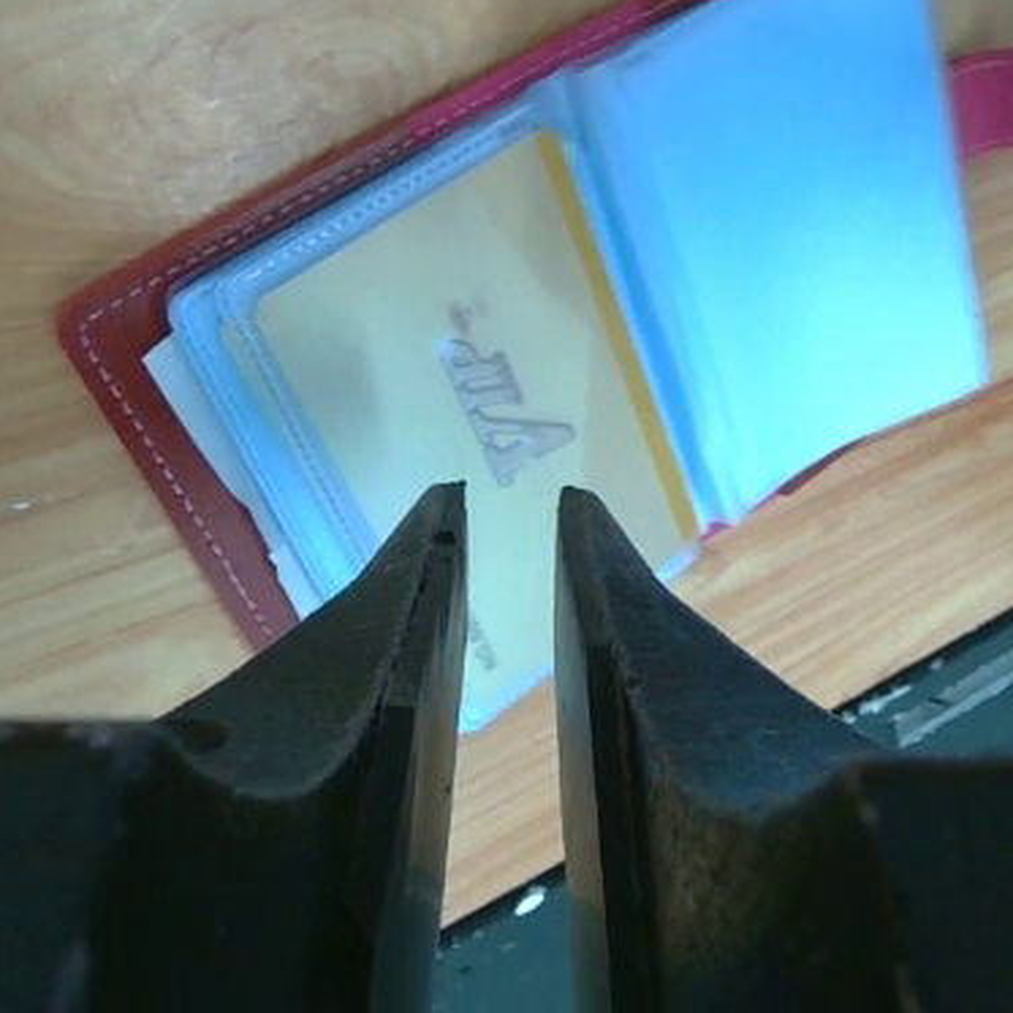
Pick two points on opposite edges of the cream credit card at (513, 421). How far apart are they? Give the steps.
Real span ~ 5.3 cm
Edge pixels: (360, 508), (634, 353)
Span in pixels = sqrt((634 - 360)**2 + (508 - 353)**2) = 315 px
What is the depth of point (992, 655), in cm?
30.4
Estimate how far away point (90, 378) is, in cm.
16.3
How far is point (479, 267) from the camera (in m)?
0.18
